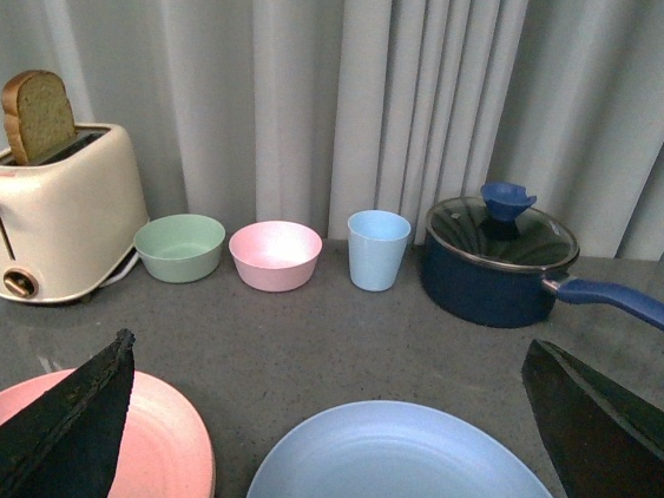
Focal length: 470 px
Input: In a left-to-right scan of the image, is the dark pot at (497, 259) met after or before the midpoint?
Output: After
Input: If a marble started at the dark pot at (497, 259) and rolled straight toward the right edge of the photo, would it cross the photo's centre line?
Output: No
